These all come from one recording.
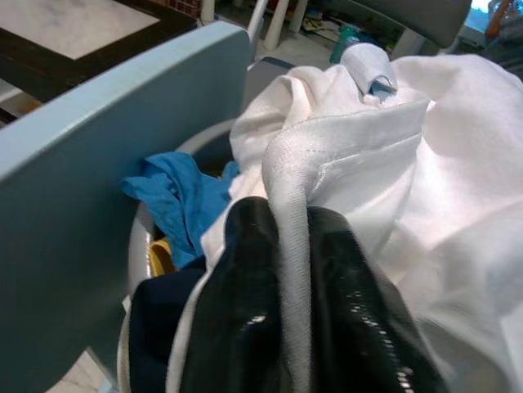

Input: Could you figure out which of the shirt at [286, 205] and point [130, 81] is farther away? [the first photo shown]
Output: point [130, 81]
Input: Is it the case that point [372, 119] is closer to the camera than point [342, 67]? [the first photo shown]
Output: yes
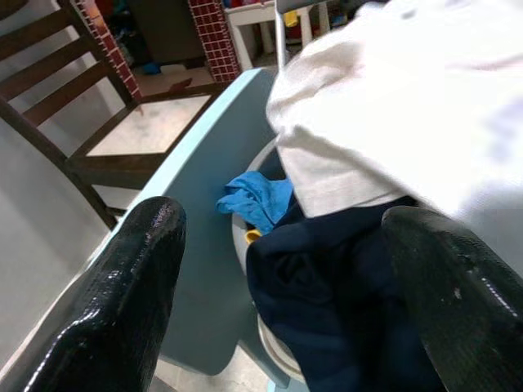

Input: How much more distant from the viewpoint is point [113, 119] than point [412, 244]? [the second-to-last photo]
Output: 11.0 centimeters
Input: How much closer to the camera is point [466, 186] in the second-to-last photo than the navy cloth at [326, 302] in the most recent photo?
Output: 7.8 centimeters
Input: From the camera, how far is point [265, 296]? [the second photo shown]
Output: 23.0 centimeters
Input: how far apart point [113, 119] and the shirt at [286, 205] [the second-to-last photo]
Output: 19.9 centimeters
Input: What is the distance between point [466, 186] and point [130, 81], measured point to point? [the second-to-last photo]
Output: 22.6 centimeters
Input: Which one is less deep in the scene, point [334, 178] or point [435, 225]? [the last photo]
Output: point [435, 225]
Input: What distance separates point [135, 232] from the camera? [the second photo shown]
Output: 7.4 centimeters
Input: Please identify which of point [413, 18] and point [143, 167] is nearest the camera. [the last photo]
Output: point [413, 18]
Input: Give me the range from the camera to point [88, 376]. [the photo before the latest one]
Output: 69.3 centimeters
